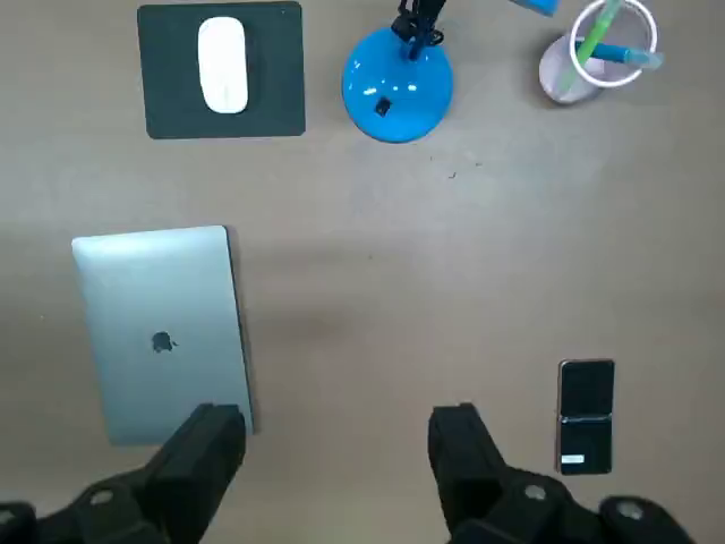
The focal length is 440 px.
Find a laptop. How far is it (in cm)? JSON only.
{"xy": [162, 316], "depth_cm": 59.9}
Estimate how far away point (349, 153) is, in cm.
56.5
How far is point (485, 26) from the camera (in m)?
0.539
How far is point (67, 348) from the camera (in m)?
0.613
